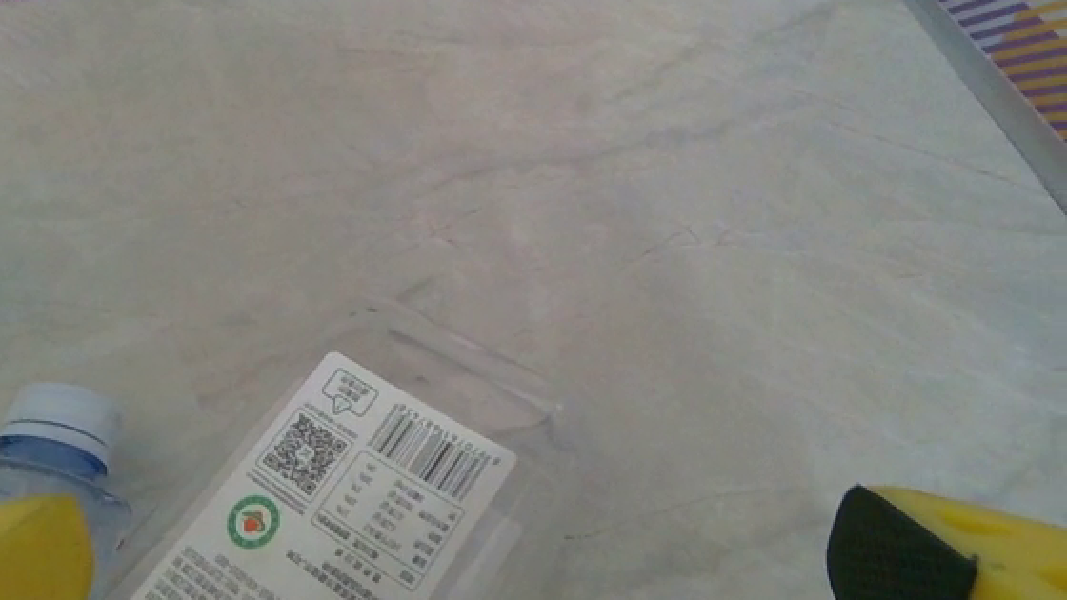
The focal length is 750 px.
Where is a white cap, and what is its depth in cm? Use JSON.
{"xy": [69, 416], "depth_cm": 21.8}
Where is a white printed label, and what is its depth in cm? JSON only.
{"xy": [290, 593], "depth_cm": 17.2}
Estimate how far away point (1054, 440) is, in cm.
22.5
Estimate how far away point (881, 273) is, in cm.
26.8
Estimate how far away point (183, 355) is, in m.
0.276
